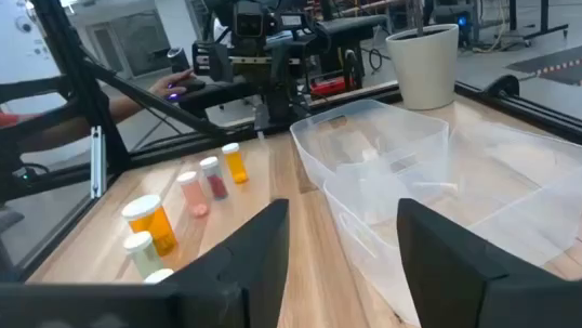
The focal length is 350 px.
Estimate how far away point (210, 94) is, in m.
1.097
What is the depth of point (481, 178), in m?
0.422
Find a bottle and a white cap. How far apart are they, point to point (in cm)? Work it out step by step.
Bottle: pixel (230, 148), depth ≈ 54.8 cm
White cap: pixel (142, 207), depth ≈ 41.0 cm
Gap in the image plane ≈ 10.3 cm
Depth gap = 54.8 - 41.0 = 13.8 cm
Distance = sqrt(gap in the image plane^2 + depth gap^2) = sqrt(10.3^2 + 13.8^2) = 17.2 cm
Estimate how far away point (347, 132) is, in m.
0.664
